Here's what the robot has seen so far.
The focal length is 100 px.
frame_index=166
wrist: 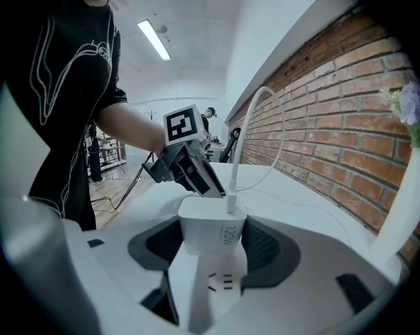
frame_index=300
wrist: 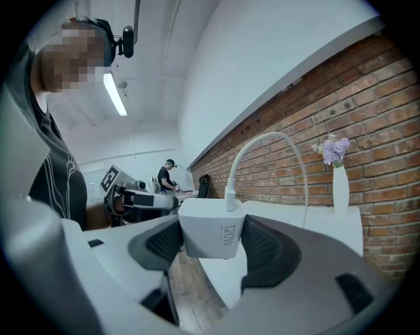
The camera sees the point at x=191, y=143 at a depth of one hundred eighty-seven centimetres.
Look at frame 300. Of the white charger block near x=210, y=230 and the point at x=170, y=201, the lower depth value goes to the white charger block near x=210, y=230.
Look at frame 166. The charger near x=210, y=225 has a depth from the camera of seven centimetres.
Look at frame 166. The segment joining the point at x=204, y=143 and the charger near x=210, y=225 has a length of seventeen centimetres.
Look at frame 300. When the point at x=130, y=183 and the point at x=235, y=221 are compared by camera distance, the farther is the point at x=130, y=183.
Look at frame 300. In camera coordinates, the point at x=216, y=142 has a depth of one hundred nineteen centimetres.
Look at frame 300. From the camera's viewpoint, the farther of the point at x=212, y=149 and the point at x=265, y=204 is the point at x=212, y=149.
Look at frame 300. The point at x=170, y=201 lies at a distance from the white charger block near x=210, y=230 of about eleven centimetres.
